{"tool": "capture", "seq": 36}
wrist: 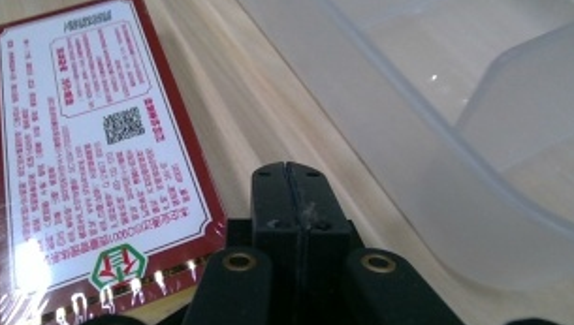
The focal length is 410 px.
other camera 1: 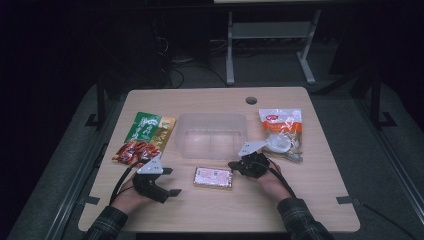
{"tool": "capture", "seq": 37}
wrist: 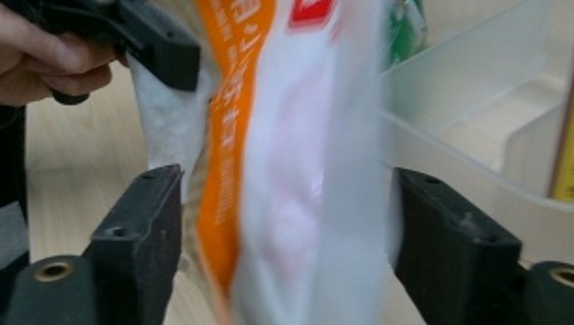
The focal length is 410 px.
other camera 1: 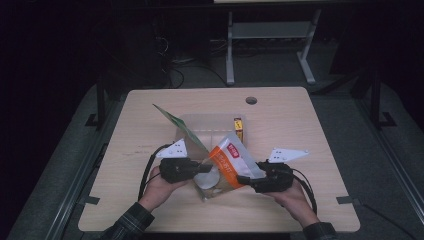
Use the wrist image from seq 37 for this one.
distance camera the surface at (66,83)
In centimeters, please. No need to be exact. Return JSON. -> {"estimate_cm": 22}
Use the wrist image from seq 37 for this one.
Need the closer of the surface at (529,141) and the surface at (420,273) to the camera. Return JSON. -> {"estimate": "surface at (420,273)"}
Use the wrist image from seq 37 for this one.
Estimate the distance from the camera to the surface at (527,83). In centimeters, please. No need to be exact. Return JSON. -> {"estimate_cm": 29}
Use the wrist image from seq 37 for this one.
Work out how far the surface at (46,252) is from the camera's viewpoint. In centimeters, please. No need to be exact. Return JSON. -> {"estimate_cm": 26}
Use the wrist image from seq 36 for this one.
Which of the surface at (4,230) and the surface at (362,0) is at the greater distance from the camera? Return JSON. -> {"estimate": "surface at (362,0)"}
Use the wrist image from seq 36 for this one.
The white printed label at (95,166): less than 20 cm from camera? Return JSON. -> {"estimate": true}
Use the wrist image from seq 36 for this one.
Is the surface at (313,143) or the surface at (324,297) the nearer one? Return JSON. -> {"estimate": "surface at (324,297)"}
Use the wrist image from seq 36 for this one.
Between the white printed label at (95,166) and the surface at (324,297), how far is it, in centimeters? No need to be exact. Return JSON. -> {"estimate_cm": 7}
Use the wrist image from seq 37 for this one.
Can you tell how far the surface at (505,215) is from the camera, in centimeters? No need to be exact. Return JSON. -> {"estimate_cm": 18}
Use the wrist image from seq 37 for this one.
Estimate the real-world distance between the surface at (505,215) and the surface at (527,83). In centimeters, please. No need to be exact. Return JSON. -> {"estimate_cm": 15}
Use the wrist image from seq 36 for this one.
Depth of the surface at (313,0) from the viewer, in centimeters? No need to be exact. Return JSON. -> {"estimate_cm": 11}
